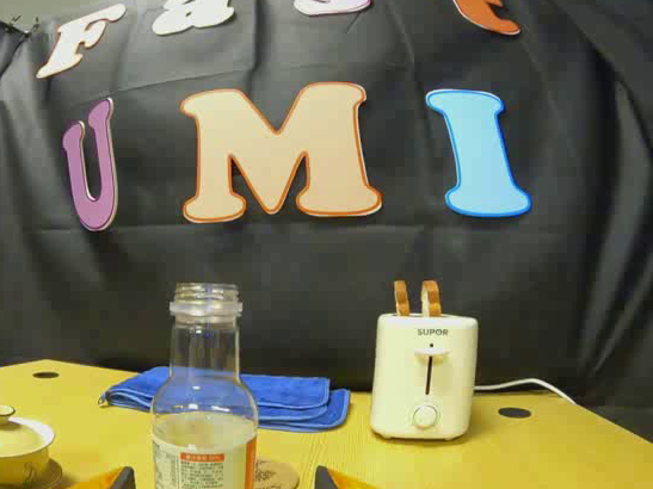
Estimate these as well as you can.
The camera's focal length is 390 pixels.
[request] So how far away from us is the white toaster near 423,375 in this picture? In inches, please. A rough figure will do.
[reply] 16
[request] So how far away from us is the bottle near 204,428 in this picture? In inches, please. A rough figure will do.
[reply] 6
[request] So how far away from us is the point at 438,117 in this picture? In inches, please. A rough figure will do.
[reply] 27
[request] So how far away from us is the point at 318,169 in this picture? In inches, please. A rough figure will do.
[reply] 27
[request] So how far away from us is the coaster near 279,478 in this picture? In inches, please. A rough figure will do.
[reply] 11
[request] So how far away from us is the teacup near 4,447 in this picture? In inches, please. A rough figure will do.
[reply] 7
